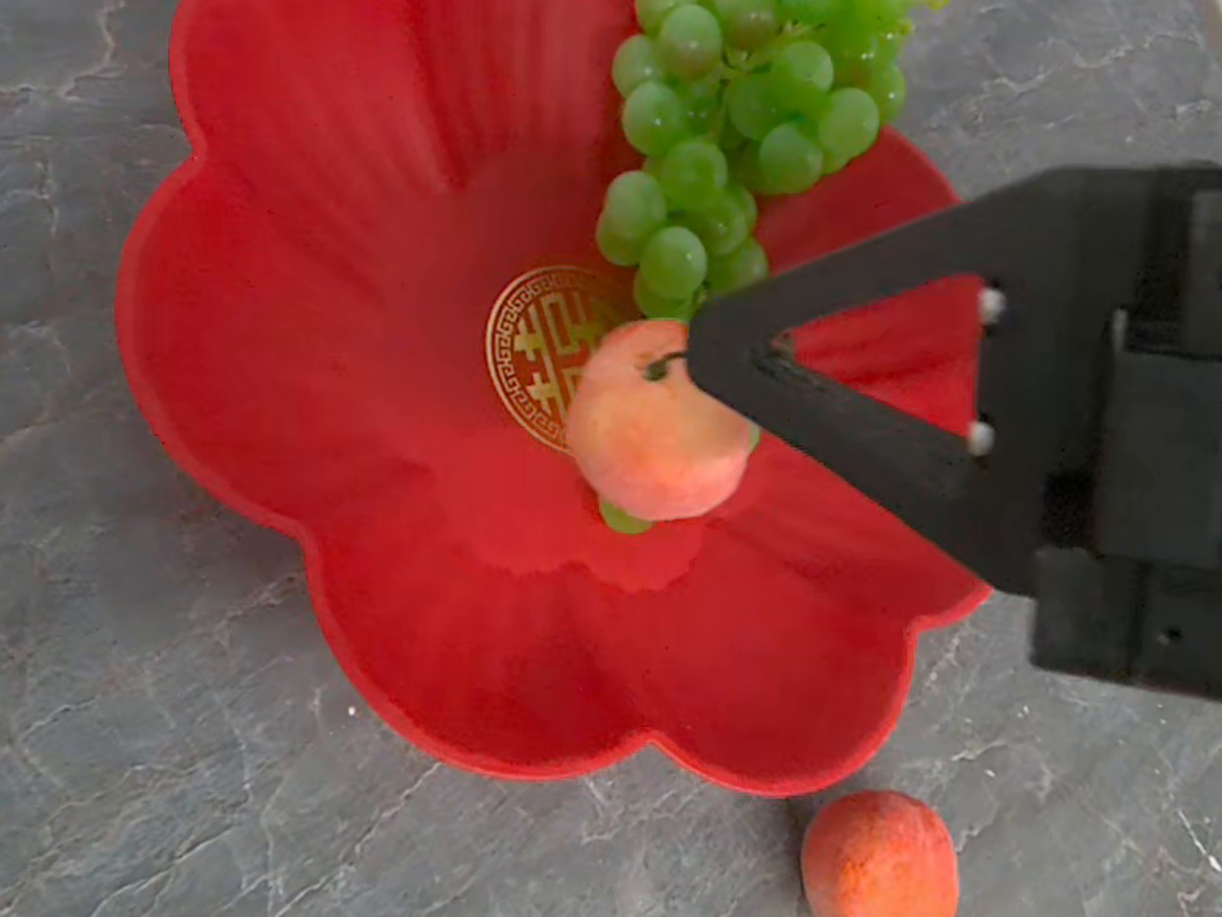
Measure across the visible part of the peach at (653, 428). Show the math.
Actual size ≈ 4.2 cm
Edges: (597, 347), (710, 510)
Size in the image = √((710 − 597)² + (510 − 347)²) = 198 px
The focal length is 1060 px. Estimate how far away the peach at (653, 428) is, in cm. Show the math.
Distance from the camera = focal length × actual size / size in the image = 1060 × 4.2 / 198 = 22.5 cm
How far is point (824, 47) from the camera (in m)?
0.302
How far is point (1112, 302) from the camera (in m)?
0.164
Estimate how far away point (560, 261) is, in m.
0.332
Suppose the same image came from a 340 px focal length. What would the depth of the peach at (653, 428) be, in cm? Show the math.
Distance from the camera = focal length × actual size / size in the image = 340 × 4.2 / 198 = 7.2 cm
